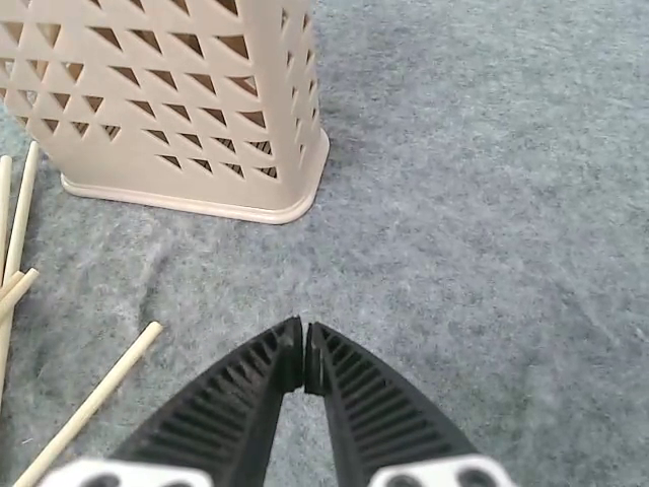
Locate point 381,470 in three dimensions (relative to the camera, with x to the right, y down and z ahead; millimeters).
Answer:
(8, 38, 77)

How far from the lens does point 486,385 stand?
18.2 cm

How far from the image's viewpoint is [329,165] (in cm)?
24.8

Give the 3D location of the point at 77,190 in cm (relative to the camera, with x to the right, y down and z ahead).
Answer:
(-13.5, -2.9, 24.1)

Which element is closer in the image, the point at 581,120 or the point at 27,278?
the point at 27,278

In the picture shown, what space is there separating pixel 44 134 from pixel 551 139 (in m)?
0.249

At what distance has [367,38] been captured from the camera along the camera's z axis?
30.7 centimetres

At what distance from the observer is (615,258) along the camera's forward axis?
208 millimetres

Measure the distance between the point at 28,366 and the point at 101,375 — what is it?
3.4cm

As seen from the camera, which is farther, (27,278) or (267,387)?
(27,278)

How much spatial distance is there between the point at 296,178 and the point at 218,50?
7.1cm

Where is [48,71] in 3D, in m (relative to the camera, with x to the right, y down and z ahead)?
(-0.109, -0.066, 0.173)

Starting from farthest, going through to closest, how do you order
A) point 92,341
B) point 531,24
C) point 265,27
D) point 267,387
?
point 531,24, point 92,341, point 265,27, point 267,387

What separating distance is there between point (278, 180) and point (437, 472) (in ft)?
0.503

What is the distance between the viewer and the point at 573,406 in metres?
0.175

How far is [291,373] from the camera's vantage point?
0.392 feet

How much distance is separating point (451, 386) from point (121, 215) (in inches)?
7.06

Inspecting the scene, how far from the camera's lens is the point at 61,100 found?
0.188m

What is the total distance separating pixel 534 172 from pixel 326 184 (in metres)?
0.108

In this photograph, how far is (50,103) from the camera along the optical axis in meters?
0.186

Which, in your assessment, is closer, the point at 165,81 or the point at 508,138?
the point at 165,81

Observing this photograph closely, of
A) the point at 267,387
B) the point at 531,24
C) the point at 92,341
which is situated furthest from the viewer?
the point at 531,24

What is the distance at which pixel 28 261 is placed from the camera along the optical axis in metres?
0.223
